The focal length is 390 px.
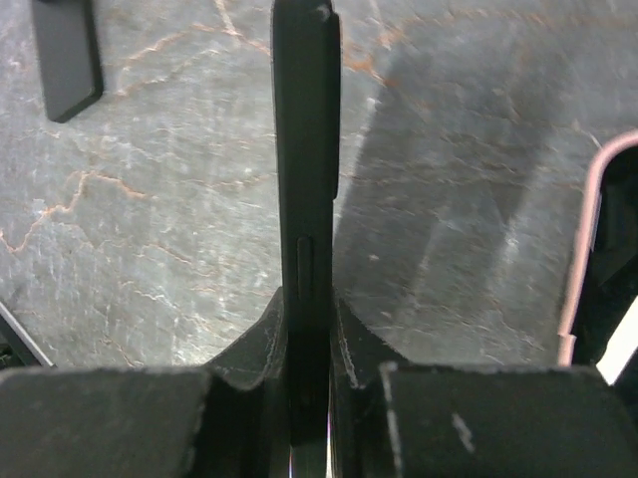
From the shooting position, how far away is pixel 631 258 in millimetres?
121

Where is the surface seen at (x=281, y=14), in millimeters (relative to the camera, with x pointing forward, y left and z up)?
(66, 6, 38)

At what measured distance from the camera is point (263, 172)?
0.207 meters

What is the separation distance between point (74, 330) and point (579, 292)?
0.348m

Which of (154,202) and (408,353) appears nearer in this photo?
(408,353)

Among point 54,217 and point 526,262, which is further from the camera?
point 54,217

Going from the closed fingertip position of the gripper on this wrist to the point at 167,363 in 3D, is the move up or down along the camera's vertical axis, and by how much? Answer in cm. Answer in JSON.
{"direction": "down", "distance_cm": 6.1}

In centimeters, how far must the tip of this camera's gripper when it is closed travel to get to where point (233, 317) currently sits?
9.0

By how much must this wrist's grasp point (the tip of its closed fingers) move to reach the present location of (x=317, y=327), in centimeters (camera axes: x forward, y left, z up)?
(-5.6, -0.2, 0.0)

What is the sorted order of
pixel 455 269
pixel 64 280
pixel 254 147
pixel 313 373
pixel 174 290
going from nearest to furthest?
1. pixel 313 373
2. pixel 455 269
3. pixel 254 147
4. pixel 174 290
5. pixel 64 280

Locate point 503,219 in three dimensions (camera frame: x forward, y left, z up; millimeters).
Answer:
(148, -71, 8)

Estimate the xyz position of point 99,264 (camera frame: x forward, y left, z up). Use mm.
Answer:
(293, 165, -19)

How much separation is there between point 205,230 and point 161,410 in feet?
0.682

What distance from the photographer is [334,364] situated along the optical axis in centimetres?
7.8

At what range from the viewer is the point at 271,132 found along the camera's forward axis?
0.203m

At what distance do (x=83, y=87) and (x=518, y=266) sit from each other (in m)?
0.305

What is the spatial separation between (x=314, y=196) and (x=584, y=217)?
9.9 cm

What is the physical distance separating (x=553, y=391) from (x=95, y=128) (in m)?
0.329

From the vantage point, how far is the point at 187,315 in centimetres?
24.4

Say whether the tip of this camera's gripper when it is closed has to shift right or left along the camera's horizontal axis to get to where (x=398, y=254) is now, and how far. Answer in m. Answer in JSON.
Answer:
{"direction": "right", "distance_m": 0.037}

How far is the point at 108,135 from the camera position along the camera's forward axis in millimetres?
280

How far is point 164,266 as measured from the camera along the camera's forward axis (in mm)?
252

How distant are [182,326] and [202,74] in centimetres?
15.4

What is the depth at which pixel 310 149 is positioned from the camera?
3.06 inches

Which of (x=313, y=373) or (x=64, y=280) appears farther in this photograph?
(x=64, y=280)

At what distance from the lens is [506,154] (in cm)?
14.6

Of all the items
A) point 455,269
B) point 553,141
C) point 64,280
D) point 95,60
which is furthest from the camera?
point 64,280
